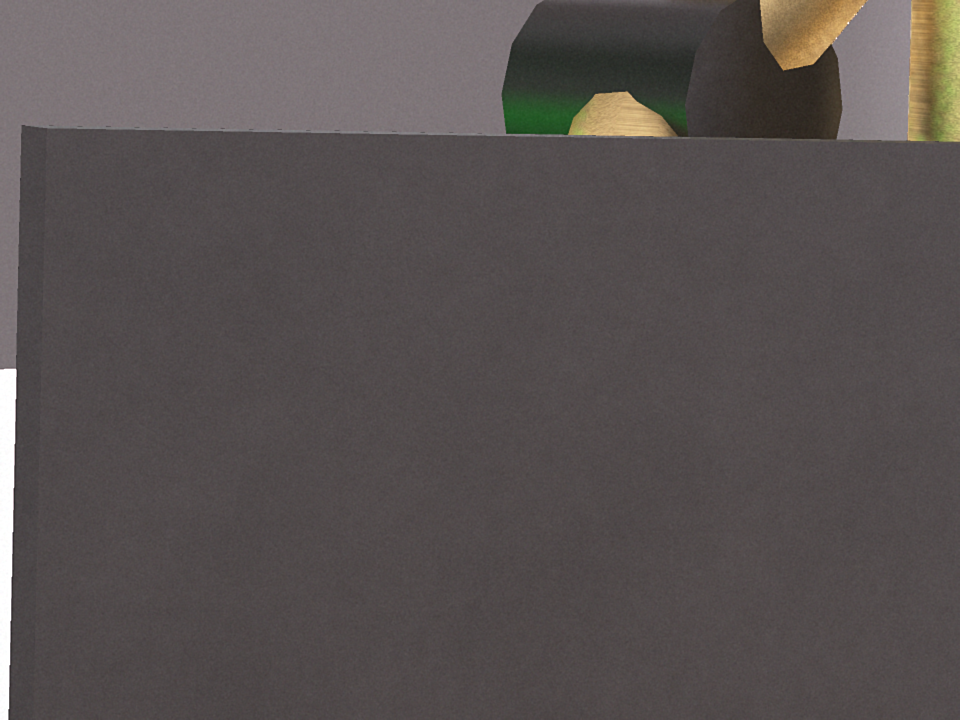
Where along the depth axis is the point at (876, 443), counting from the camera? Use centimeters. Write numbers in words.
one hundred fifteen centimetres
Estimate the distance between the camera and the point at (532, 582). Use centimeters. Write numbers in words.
one hundred nine centimetres
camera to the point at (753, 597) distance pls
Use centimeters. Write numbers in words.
one hundred thirteen centimetres
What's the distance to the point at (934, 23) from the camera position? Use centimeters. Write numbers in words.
one hundred forty-six centimetres
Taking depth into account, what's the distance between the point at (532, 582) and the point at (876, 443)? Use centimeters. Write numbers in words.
fourteen centimetres
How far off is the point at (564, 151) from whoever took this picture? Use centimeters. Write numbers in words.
one hundred seven centimetres
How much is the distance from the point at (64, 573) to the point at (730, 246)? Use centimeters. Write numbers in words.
twenty-six centimetres
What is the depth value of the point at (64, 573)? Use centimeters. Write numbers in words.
one hundred centimetres
